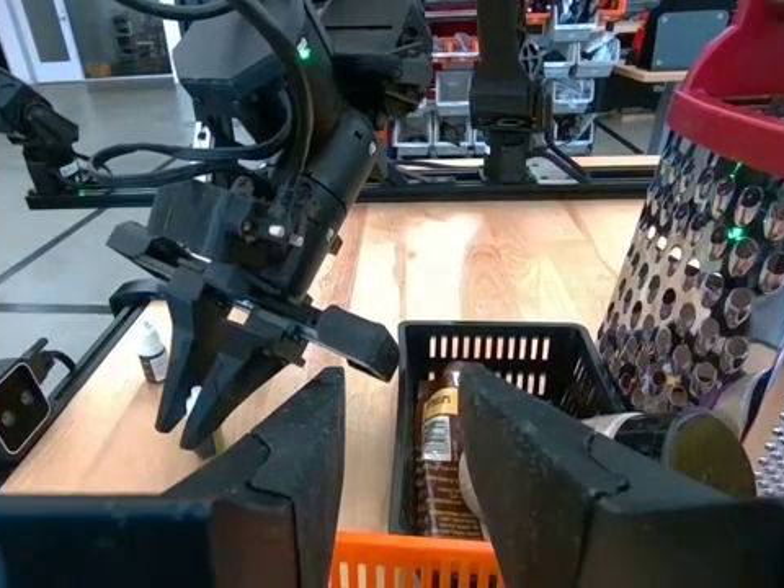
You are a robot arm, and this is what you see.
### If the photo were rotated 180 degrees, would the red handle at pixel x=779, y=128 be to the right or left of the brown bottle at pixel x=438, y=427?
Left.

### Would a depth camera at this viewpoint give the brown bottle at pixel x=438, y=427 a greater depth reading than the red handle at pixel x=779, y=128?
Yes.

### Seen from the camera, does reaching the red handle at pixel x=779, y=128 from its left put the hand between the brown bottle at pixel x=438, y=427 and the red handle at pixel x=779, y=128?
Yes.

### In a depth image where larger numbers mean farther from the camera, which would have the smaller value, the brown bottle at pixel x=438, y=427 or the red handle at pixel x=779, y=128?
The red handle.

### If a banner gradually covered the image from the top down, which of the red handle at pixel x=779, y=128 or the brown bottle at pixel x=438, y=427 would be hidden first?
The red handle.

